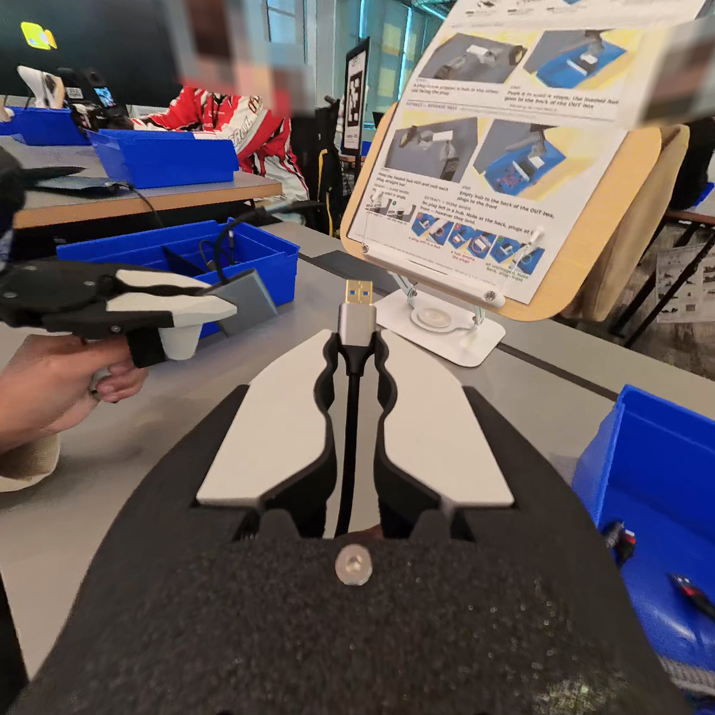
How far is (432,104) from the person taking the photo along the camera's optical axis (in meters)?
0.408

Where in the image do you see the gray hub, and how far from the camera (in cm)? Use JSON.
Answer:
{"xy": [244, 299], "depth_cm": 28.1}

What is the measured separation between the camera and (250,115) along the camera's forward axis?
1.041 metres

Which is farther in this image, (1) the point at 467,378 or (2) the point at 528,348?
(2) the point at 528,348

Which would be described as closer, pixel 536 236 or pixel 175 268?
pixel 536 236

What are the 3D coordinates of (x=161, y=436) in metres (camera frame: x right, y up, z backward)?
(-0.213, -0.085, -0.325)

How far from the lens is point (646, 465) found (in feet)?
0.999

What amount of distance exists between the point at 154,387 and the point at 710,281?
2508 millimetres

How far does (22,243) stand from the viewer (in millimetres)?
616

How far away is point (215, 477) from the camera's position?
67 millimetres

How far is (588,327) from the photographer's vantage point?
6.709 feet

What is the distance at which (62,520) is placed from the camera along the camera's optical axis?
25.5 centimetres

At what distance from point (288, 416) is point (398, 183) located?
0.448m

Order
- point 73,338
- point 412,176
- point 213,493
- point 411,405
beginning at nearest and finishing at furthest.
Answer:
point 213,493, point 411,405, point 73,338, point 412,176

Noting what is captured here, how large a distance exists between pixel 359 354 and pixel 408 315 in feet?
1.455

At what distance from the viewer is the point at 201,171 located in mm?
809

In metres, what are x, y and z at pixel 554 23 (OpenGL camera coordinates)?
(0.236, 0.401, -0.360)

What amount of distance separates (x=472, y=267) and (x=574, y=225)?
11.1 centimetres

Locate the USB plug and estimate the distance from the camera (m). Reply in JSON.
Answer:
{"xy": [358, 315], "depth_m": 0.132}
